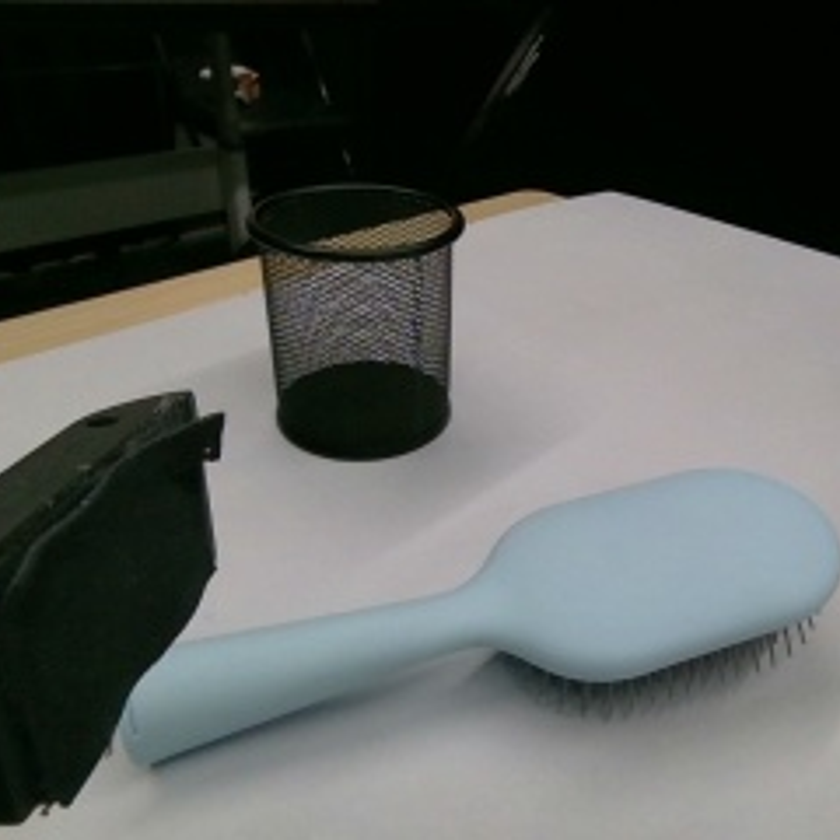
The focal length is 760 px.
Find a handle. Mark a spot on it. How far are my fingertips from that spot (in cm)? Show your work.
Where the fingertips would meet: pixel (592, 433), depth ≈ 11.2 cm
Handle: pixel (229, 680), depth ≈ 20.8 cm
Forward = object depth − fingertip depth = 20.8 − 11.2 = 9.6 cm
Right of the fingertips ≈ -9.1 cm
Down from the fingertips ≈ 7.0 cm
Distance = √(forward² + right² + down²) = √(9.6² + (-9.1)² + 7.0²) = 15.0 cm
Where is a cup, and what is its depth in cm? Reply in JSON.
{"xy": [351, 309], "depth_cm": 30.2}
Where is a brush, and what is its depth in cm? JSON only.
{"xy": [652, 586], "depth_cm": 23.3}
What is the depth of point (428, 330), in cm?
32.4
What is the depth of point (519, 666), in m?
0.251
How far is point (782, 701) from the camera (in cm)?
24.6
